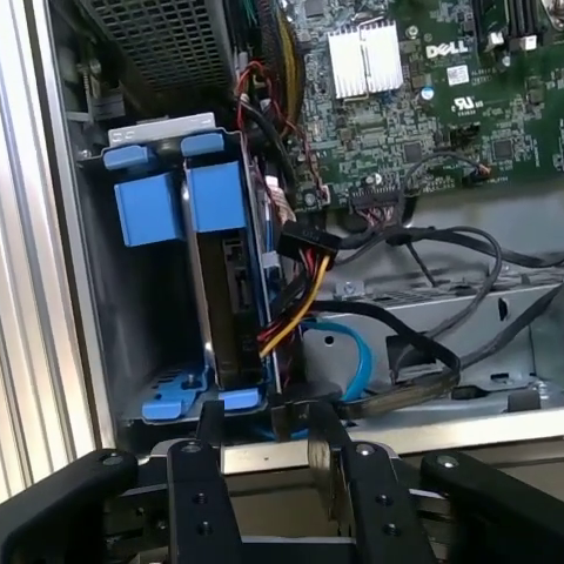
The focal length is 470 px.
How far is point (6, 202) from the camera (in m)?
0.366
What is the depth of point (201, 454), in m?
0.109
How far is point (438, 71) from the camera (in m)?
0.309
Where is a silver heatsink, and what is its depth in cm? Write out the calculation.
Pixel: (366, 61)
Edges: (332, 65), (399, 56)
Span in the image = √((399 − 332)² + (65 − 56)²) = 68 px
Real span ≈ 4.4 cm
Depth = focal length × real span ÷ span in the image = 470 × 4.4 ÷ 68 = 30.4 cm
